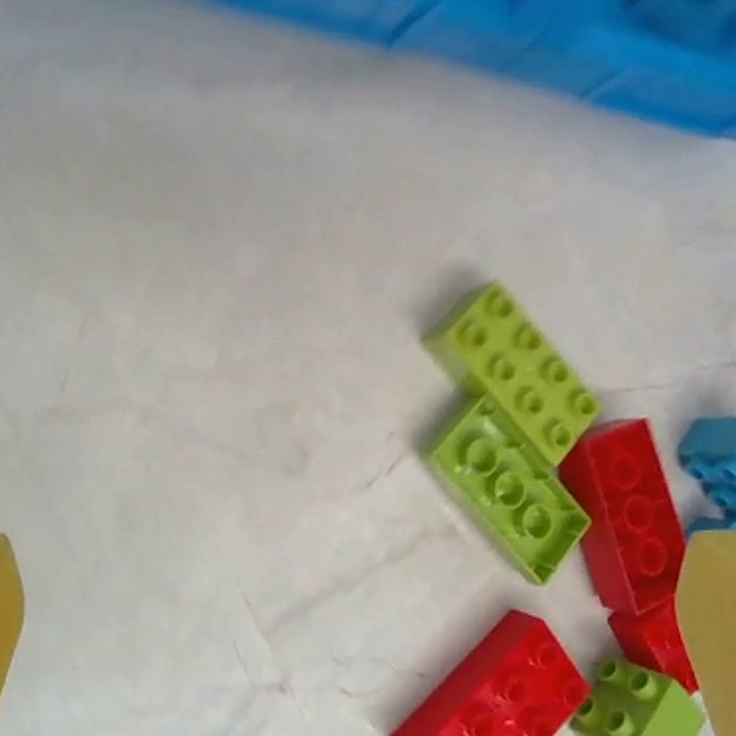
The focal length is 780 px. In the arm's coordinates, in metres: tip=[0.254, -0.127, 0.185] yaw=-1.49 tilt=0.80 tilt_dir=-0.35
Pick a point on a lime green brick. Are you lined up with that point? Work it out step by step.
Lime green brick: pixel (638, 711)
Where the gripper would land if lowered straight down: (134, 520)
Error right in the image: about 0.167 m
Error up in the image: about -0.066 m
Image right, in the arm's axes = (cos(yaw), sin(yaw)) = (cos(-1.49), sin(-1.49)) = (0.081, -0.997)
Image up, in the arm's axes = (-sin(yaw), cos(yaw)) = (0.997, 0.081)
Move = error right * image right + error up * image up = 0.167 * (0.081, -0.997) + (-0.066) * (0.997, 0.081) = (-0.052, -0.172) m
New position = tip + move = (0.254, -0.127) + (-0.052, -0.172) = (0.202, -0.299) m
Distance to move = sqrt((-0.052)^2 + (-0.172)^2) = 0.180 m
Lined up (within 0.02 m)? 0.180 >= 0.02, so no
